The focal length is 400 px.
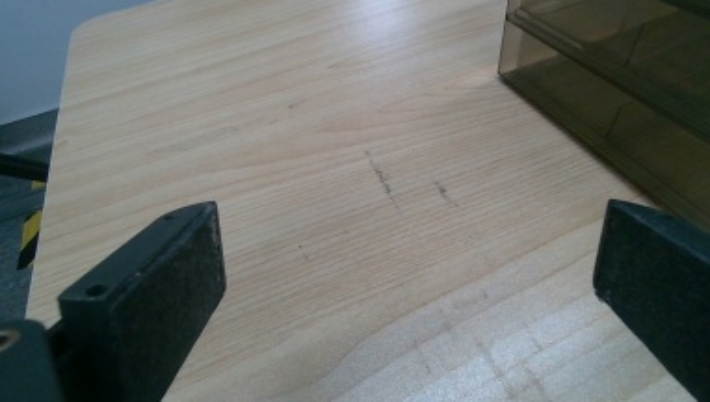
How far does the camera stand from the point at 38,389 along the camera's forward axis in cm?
4.8

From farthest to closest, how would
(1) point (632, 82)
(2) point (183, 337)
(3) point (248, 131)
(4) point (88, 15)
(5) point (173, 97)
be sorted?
(4) point (88, 15), (5) point (173, 97), (3) point (248, 131), (1) point (632, 82), (2) point (183, 337)

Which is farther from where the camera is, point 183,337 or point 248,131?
point 248,131

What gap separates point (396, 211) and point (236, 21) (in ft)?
0.717

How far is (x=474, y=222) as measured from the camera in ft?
0.522

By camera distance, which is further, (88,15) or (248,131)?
(88,15)

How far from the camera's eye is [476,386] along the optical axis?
0.399 feet

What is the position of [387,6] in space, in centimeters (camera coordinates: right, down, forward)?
(2.4, -14.1, 28.8)

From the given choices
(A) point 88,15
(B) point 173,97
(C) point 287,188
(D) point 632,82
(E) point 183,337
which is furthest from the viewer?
(A) point 88,15

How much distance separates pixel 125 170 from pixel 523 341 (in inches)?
7.69

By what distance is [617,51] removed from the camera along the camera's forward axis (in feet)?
0.468

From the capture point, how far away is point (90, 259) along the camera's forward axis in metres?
0.170

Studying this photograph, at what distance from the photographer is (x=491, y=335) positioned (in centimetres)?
13.1

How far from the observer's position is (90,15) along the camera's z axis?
42.71 inches

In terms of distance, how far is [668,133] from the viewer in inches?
5.37

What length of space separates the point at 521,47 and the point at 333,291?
0.143 meters

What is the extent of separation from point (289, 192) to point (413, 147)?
0.202ft

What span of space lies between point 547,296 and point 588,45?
98 millimetres

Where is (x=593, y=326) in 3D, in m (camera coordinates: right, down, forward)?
(0.077, 0.040, 0.128)

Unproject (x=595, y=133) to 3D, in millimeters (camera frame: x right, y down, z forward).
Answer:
(102, -29, 167)

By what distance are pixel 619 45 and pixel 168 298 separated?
16.3cm

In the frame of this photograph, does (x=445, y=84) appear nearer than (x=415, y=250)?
No

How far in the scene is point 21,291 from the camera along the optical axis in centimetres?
89.0
